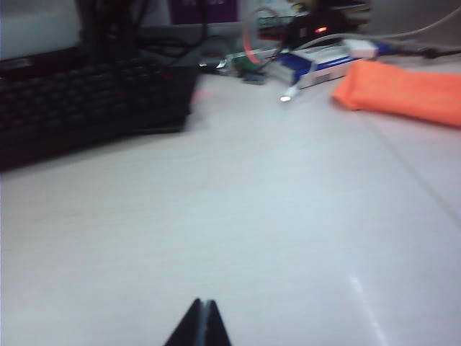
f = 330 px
### Distance from the end of the fingers to the black keyboard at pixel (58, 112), please. Answer in millimeters.
352mm from the fingertips.

